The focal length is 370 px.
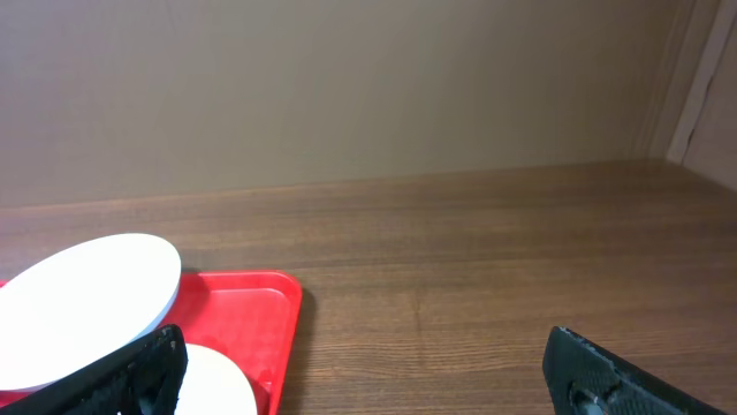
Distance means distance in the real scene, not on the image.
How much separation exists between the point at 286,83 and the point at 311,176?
153mm

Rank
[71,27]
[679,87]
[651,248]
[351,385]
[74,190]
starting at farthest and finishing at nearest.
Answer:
1. [74,190]
2. [679,87]
3. [71,27]
4. [651,248]
5. [351,385]

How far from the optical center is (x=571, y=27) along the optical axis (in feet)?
1.708

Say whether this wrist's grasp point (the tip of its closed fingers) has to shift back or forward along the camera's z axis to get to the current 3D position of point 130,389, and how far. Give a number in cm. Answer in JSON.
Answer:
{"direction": "back", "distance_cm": 2.2}

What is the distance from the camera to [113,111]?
1.826 ft

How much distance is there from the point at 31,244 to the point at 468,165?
0.653 meters

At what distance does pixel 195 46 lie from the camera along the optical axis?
518 millimetres

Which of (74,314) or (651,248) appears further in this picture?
(651,248)

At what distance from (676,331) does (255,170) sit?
0.559 m

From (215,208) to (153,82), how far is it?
7.92 inches

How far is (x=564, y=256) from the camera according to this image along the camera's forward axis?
0.412 m

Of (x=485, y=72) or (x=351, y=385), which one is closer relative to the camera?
(x=351, y=385)

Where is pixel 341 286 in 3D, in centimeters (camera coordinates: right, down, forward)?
(-2.5, 8.4, 39.2)

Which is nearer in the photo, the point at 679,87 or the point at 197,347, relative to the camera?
the point at 197,347

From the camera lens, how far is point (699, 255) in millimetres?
397

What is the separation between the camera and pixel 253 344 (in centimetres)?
33.0

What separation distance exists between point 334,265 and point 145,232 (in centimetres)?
29.3

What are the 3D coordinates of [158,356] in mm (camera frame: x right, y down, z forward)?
(-46, 33, 82)

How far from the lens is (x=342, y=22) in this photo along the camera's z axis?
0.509 meters

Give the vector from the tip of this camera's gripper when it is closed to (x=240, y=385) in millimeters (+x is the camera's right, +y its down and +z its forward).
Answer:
(-90, 94, 173)

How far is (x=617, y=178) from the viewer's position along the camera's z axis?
0.568 metres

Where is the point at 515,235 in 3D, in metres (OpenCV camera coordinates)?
(0.182, 0.036, 0.451)

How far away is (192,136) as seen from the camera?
1.901 ft

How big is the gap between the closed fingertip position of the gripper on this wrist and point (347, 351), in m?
0.242

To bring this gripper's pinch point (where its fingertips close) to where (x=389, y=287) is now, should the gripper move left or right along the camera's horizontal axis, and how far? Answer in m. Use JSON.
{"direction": "right", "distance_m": 0.026}

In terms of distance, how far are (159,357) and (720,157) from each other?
28.64 inches

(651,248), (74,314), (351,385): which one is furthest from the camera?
(651,248)
